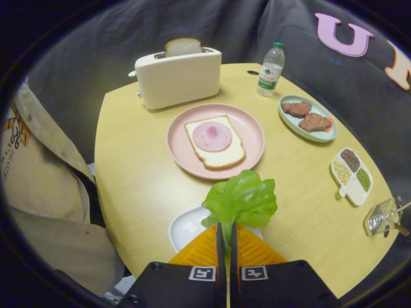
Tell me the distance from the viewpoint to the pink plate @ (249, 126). Roughly 33.3cm.
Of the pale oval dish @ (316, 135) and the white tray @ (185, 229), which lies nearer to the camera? The white tray is the nearer one.
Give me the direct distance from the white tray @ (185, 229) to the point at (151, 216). Best guess: 6.7cm.
